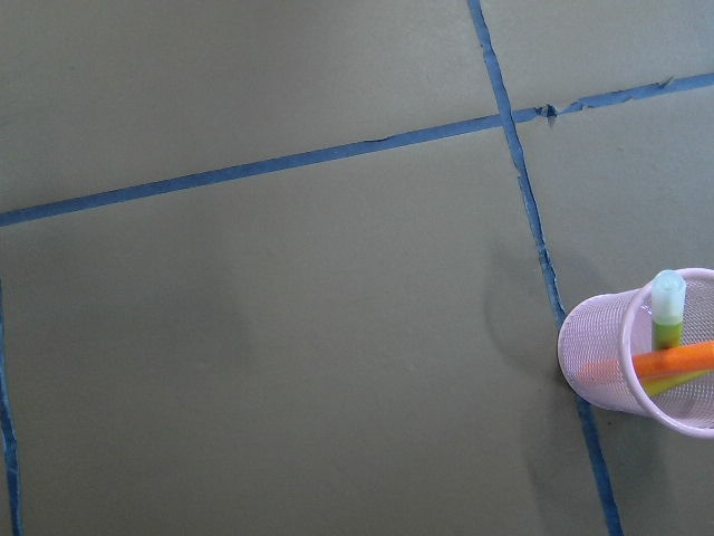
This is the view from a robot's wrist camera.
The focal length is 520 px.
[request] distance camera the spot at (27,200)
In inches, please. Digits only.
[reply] 15.3
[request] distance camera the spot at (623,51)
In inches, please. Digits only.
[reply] 16.3
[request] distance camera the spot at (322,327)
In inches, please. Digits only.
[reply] 14.8
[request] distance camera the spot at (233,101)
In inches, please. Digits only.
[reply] 15.9
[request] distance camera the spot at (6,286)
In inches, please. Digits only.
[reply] 14.9
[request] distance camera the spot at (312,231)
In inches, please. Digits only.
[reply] 15.2
